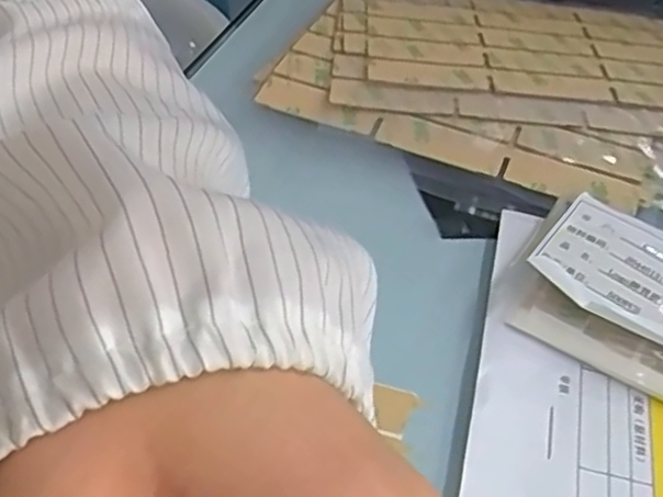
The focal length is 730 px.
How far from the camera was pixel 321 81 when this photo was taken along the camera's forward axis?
0.357 metres

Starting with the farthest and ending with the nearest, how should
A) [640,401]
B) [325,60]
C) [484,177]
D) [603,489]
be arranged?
[325,60] → [484,177] → [640,401] → [603,489]

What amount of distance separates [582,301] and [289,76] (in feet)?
0.608

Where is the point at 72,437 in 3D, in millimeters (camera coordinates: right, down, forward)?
(-41, 30, 114)

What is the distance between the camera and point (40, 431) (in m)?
0.113

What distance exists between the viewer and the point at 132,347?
0.394 ft

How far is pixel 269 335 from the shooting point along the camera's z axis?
0.128m

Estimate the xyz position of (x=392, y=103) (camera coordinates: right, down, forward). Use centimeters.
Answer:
(2.8, -6.7, 34.1)

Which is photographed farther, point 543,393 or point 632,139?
point 632,139

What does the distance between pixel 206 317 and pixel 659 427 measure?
18.6 cm

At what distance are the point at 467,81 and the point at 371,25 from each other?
65 mm

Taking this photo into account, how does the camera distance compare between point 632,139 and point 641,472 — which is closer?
point 641,472

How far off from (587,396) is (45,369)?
194 millimetres

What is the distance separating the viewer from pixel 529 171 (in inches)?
12.89

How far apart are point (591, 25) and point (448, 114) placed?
0.425 ft

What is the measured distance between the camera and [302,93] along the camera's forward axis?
1.152ft

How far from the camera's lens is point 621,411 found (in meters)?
0.249

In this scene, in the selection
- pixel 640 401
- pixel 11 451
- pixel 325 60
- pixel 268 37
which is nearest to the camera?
pixel 11 451

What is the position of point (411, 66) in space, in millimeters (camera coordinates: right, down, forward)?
(39, -90, 363)

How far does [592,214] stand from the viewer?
0.291m

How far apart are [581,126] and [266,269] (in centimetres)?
24.9

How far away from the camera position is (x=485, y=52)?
0.376 meters

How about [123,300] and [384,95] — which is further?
[384,95]
